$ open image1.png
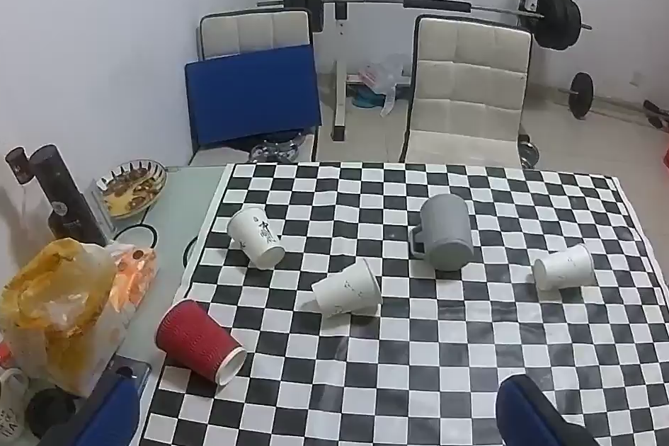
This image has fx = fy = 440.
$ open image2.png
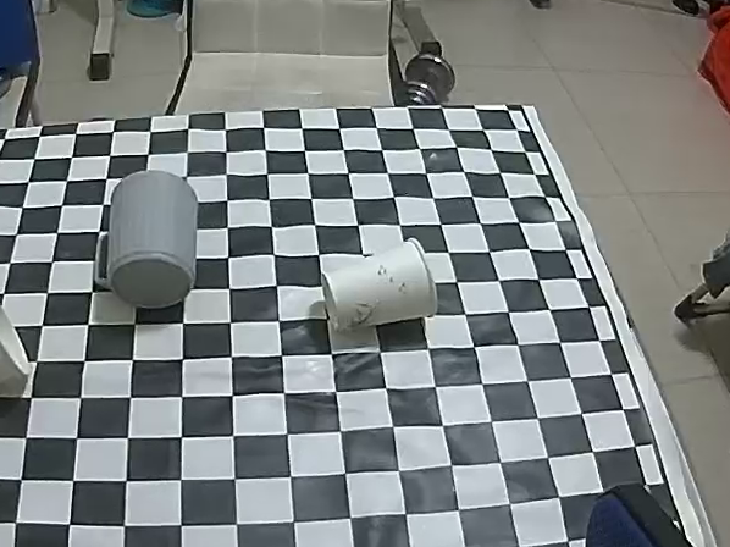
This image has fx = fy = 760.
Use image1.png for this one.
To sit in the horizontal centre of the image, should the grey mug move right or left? left
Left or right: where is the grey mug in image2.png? left
